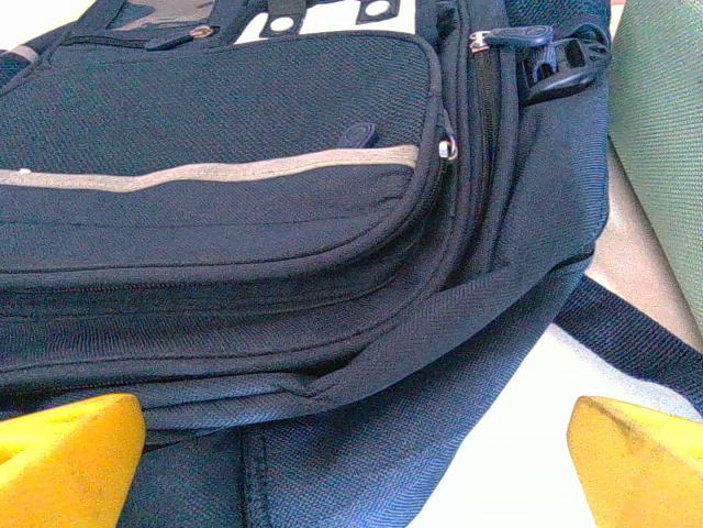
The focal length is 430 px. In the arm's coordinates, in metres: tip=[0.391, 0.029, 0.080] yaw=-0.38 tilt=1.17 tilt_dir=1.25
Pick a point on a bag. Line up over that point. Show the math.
Bag: pixel (291, 219)
Going straight down, the gripper lands at: (372, 463)
Offset right in the image ≈ -0.020 m
Offset up in the image ≈ 0.064 m
Image right, in the arm's axes = (cos(yaw), sin(yaw)) = (cos(-0.38), sin(-0.38)) = (0.929, -0.371)
Image up, in the arm's axes = (-sin(yaw), cos(yaw)) = (0.371, 0.929)
Move = offset right · image right + offset up · image up = -0.020 · (0.929, -0.371) + 0.064 · (0.371, 0.929) = (0.005, 0.067) m
Goal = tip + move = (0.391, 0.029) + (0.005, 0.067) = (0.396, 0.096) m
Length of the move = √(0.005² + 0.067²) = 0.067 m
Already lined up (within 0.02 m)? 0.067 ≥ 0.02, so no
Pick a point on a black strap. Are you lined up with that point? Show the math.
Black strap: pixel (609, 325)
Going straight down, the gripper lands at: (372, 463)
Offset right in the image ≈ 0.086 m
Offset up in the image ≈ 0.048 m
Image right, in the arm's axes = (cos(yaw), sin(yaw)) = (cos(-0.38), sin(-0.38)) = (0.929, -0.371)
Image up, in the arm's axes = (-sin(yaw), cos(yaw)) = (0.371, 0.929)
Move = offset right · image right + offset up · image up = 0.086 · (0.929, -0.371) + 0.048 · (0.371, 0.929) = (0.098, 0.013) m
Goal = tip + move = (0.391, 0.029) + (0.098, 0.013) = (0.489, 0.042) m
Length of the move = √(0.098² + 0.013²) = 0.099 m
Lined up (within 0.02 m)? 0.099 ≥ 0.02, so no
